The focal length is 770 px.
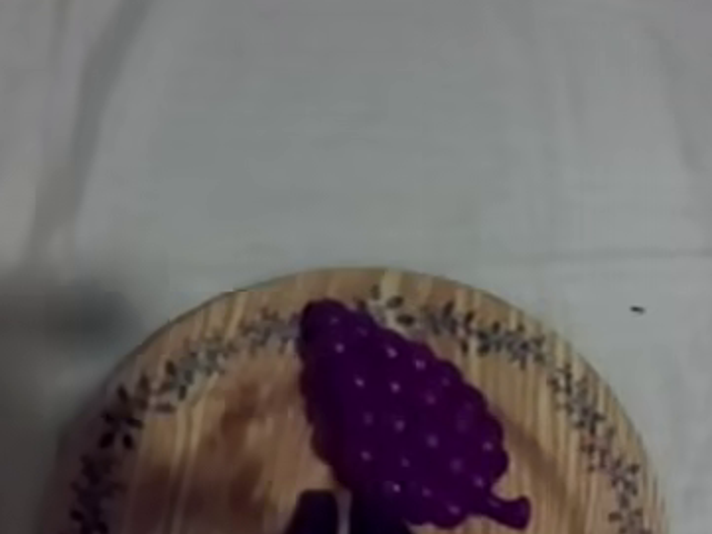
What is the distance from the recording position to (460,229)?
1.435 ft

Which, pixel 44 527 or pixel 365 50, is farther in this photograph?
pixel 365 50

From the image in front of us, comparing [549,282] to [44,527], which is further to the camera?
[549,282]

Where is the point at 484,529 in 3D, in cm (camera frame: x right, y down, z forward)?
(6.7, 13.5, 37.5)

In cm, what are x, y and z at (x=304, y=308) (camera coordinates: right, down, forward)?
(-2.7, 2.2, 39.8)

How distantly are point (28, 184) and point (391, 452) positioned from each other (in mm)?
243

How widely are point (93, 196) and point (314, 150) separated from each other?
0.417 ft

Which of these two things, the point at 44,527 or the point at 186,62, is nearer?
the point at 44,527

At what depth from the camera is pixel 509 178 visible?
0.453 m

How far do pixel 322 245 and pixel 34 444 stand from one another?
186mm

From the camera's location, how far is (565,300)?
435 millimetres

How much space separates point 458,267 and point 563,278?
0.214ft

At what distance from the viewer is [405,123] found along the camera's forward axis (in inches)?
17.70

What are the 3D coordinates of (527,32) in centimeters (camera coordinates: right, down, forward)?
(11.5, -15.7, 48.5)

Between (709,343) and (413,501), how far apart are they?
217mm

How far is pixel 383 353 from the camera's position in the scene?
391 mm

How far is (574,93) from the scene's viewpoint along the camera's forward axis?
1.577 ft

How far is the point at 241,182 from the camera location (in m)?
0.419

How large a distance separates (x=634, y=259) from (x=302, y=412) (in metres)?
0.224

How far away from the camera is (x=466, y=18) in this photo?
48.0cm

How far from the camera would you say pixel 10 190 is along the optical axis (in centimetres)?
38.9
